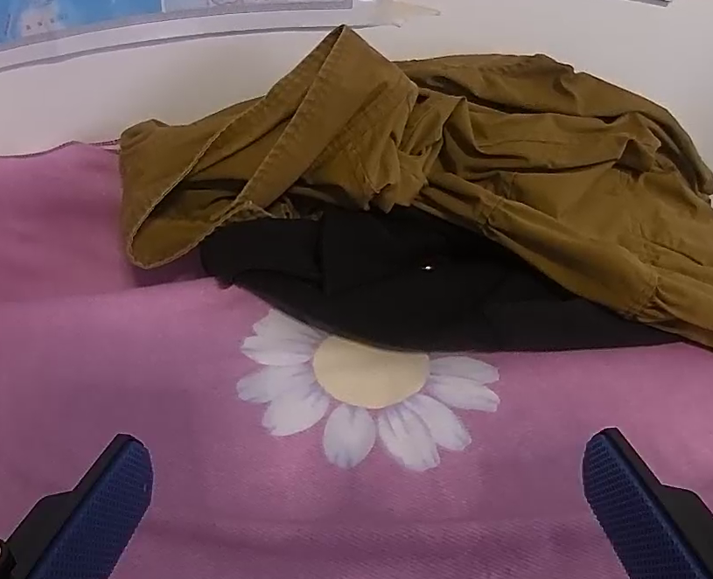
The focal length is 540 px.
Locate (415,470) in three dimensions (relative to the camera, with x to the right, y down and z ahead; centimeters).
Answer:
(2.7, 8.4, 24.0)

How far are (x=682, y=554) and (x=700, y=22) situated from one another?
57.2 cm

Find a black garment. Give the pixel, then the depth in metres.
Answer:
(408, 282), 0.317 metres

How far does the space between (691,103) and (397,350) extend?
1.493 feet

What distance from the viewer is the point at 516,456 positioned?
0.24 meters

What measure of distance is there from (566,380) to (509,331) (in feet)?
0.14

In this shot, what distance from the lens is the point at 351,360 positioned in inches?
11.49

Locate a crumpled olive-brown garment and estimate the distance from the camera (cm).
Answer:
(481, 161), 33.5 cm

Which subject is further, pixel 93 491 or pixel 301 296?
pixel 301 296

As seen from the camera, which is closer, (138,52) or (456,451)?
(456,451)

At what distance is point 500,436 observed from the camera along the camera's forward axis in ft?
0.83

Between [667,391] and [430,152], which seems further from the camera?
[430,152]

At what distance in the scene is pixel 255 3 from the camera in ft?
1.09

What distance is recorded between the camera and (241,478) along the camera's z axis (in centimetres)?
23.3

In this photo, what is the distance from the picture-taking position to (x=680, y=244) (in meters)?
0.32

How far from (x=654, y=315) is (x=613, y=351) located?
0.03m

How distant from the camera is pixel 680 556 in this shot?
6.5cm

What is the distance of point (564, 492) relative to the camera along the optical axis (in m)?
0.23

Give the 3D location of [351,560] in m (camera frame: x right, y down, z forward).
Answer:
(-0.003, 0.112, 0.203)
